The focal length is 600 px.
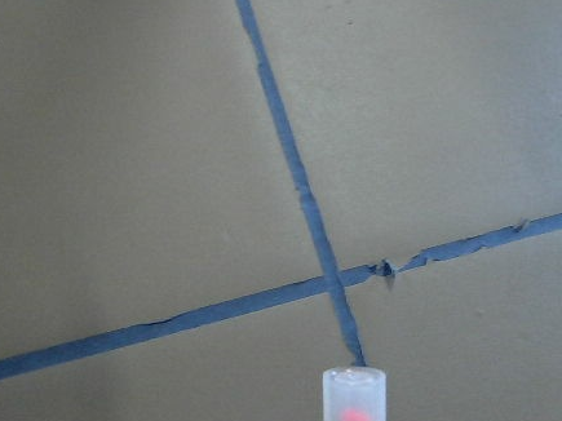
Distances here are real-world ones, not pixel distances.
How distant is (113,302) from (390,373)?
16.0cm

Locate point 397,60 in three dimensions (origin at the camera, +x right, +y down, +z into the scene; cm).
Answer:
(8.6, -11.1, 43.3)

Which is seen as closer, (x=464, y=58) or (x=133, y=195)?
(x=133, y=195)

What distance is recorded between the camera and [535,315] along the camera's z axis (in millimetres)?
363

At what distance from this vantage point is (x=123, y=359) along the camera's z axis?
0.33 m

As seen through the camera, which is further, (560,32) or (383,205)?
(560,32)

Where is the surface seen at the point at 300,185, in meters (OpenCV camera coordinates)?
(0.012, -0.016, 0.384)

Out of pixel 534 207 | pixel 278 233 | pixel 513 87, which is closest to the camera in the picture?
pixel 278 233

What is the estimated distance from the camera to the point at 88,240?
1.172 ft

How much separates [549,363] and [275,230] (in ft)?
0.59

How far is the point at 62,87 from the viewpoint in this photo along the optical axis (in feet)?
1.30

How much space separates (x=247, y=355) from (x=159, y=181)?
0.392 feet

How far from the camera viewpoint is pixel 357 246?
14.59 inches

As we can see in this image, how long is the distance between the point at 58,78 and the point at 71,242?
117 mm

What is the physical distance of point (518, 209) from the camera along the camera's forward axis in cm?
39.2

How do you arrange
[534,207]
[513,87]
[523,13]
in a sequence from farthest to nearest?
[523,13], [513,87], [534,207]

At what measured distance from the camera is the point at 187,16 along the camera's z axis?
431 millimetres

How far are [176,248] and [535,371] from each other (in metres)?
0.22

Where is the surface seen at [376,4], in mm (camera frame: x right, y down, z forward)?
(74, -160, 454)

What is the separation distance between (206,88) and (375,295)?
178 mm

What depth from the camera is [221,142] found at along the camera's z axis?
39.1cm

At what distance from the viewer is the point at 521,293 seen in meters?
0.37

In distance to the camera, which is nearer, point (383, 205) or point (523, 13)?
point (383, 205)
